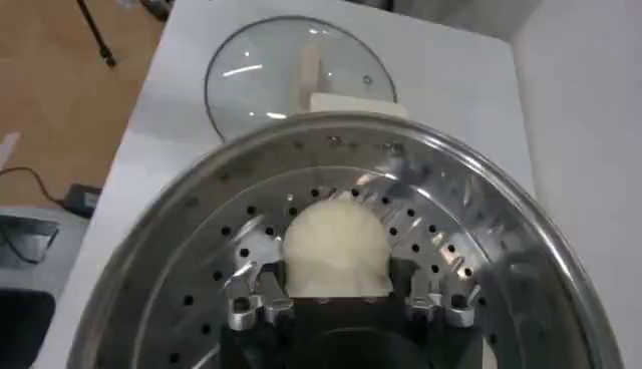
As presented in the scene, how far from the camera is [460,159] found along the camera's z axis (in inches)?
8.93

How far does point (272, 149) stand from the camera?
0.223 meters

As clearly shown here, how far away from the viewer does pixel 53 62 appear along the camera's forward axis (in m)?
1.221

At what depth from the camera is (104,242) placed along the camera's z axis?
14.50 inches

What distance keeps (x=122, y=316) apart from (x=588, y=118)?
1.824 ft

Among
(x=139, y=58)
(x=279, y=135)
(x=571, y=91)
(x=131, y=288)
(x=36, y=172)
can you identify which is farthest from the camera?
(x=139, y=58)

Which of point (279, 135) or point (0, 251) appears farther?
point (0, 251)

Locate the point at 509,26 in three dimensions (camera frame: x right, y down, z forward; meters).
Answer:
(0.352, -0.309, 0.613)

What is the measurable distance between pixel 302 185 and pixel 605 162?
0.395 metres

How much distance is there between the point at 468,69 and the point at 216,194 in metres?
0.526

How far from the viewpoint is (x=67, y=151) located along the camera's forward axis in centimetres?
109.8

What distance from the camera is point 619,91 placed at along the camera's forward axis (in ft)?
1.300

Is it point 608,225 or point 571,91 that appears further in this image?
point 571,91

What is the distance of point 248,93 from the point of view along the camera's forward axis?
482mm

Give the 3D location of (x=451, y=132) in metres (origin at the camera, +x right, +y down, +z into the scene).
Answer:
(0.202, -0.089, 0.512)

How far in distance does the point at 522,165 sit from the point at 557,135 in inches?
2.49

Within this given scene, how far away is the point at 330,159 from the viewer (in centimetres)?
27.5
